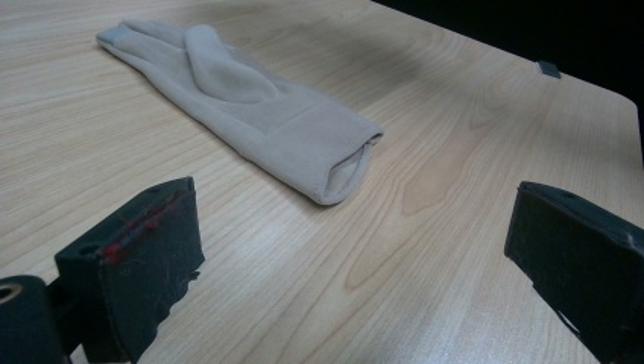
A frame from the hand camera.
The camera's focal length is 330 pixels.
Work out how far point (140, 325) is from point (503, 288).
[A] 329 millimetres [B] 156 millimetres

[B] 156 millimetres

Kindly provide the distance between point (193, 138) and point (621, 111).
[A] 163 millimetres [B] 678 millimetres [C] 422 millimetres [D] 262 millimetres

[C] 422 millimetres

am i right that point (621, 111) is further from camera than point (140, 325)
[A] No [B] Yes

[B] Yes

